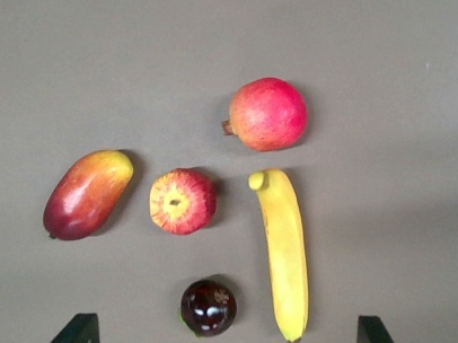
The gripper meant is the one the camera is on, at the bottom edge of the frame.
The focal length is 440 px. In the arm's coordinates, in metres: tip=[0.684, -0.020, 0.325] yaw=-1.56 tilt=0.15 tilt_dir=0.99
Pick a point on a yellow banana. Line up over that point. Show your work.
Yellow banana: at (282, 253)
Spot straight below the gripper: (281, 232)
Gap right in the picture ≈ 0.001 m
Gap up in the picture ≈ -0.021 m
Picture right, in the arm's axes = (cos(yaw), sin(yaw)) = (cos(-1.56), sin(-1.56)) = (0.011, -1.000)
Picture up, in the arm's axes = (-sin(yaw), cos(yaw)) = (1.000, 0.011)
Move = gap right × picture right + gap up × picture up = 0.001 × (0.011, -1.000) + (-0.021) × (1.000, 0.011) = (-0.021, -0.001) m
New position = tip + move = (0.684, -0.020) + (-0.021, -0.001) = (0.663, -0.021) m
Length of the move = √((-0.021)² + (-0.001)²) = 0.021 m
Lined up before the move (within 0.02 m)? 0.021 ≥ 0.02, so no
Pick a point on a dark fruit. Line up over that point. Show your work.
Dark fruit: at (208, 306)
Spot straight below the gripper: (281, 232)
Gap right in the picture ≈ -0.078 m
Gap up in the picture ≈ -0.076 m
Picture right, in the arm's axes = (cos(yaw), sin(yaw)) = (cos(-1.56), sin(-1.56)) = (0.011, -1.000)
Picture up, in the arm's axes = (-sin(yaw), cos(yaw)) = (1.000, 0.011)
Move = gap right × picture right + gap up × picture up = -0.078 × (0.011, -1.000) + (-0.076) × (1.000, 0.011) = (-0.077, 0.077) m
New position = tip + move = (0.684, -0.020) + (-0.077, 0.077) = (0.607, 0.057) m
Length of the move = √((-0.077)² + 0.077²) = 0.109 m
Lined up before the move (within 0.02 m)? 0.109 ≥ 0.02, so no
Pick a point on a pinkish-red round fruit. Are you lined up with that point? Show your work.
Pinkish-red round fruit: at (267, 114)
Spot straight below the gripper: (281, 232)
Gap right in the picture ≈ -0.009 m
Gap up in the picture ≈ 0.117 m
Picture right, in the arm's axes = (cos(yaw), sin(yaw)) = (cos(-1.56), sin(-1.56)) = (0.011, -1.000)
Picture up, in the arm's axes = (-sin(yaw), cos(yaw)) = (1.000, 0.011)
Move = gap right × picture right + gap up × picture up = -0.009 × (0.011, -1.000) + 0.117 × (1.000, 0.011) = (0.117, 0.010) m
New position = tip + move = (0.684, -0.020) + (0.117, 0.010) = (0.801, -0.010) m
Length of the move = √(0.117² + 0.010²) = 0.117 m
Lined up (within 0.02 m)? 0.117 ≥ 0.02, so no
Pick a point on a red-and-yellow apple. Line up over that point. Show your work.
Red-and-yellow apple: at (182, 201)
Spot straight below the gripper: (281, 232)
Gap right in the picture ≈ -0.097 m
Gap up in the picture ≈ 0.035 m
Picture right, in the arm's axes = (cos(yaw), sin(yaw)) = (cos(-1.56), sin(-1.56)) = (0.011, -1.000)
Picture up, in the arm's axes = (-sin(yaw), cos(yaw)) = (1.000, 0.011)
Move = gap right × picture right + gap up × picture up = -0.097 × (0.011, -1.000) + 0.035 × (1.000, 0.011) = (0.034, 0.097) m
New position = tip + move = (0.684, -0.020) + (0.034, 0.097) = (0.718, 0.077) m
Length of the move = √(0.034² + 0.097²) = 0.103 m
Lined up before the move (within 0.02 m)? 0.103 ≥ 0.02, so no
